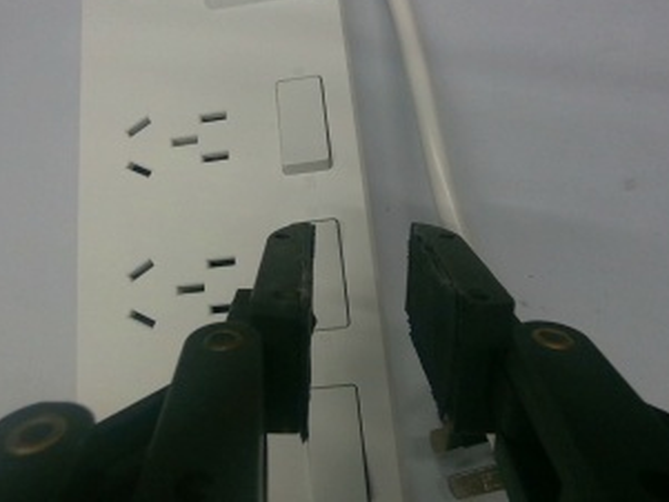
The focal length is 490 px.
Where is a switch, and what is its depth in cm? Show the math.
Location: (301, 107)
Endpoints: (280, 128), (326, 123)
Span in pixels = √((326 − 280)² + (128 − 123)²) = 46 px
True span ≈ 1.3 cm
Depth = focal length × true span / span in pixels = 490 × 1.3 / 46 = 13.8 cm
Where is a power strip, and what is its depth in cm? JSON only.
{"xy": [223, 156], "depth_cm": 14.1}
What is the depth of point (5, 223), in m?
0.170
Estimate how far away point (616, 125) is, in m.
0.153
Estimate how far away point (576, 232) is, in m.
0.148
